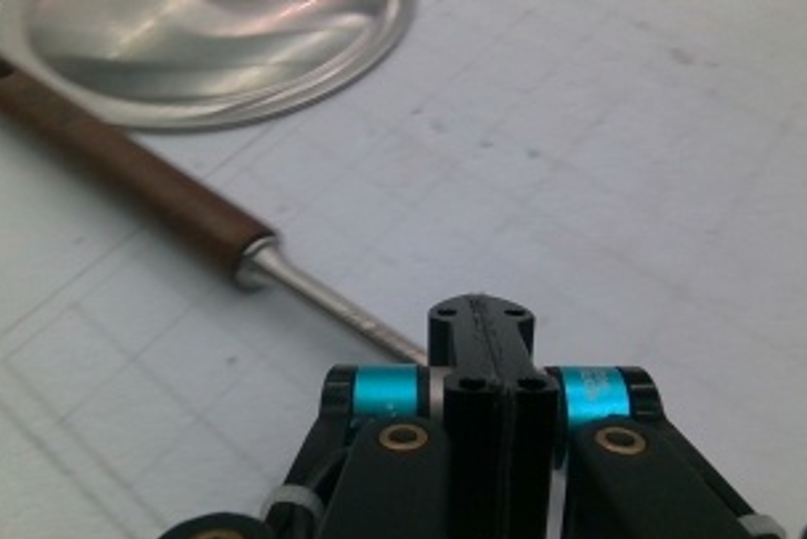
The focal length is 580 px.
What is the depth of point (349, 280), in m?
0.148
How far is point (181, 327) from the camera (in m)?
0.140
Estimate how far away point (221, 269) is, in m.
0.140
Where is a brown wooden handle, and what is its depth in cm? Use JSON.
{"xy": [107, 160], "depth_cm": 15.2}
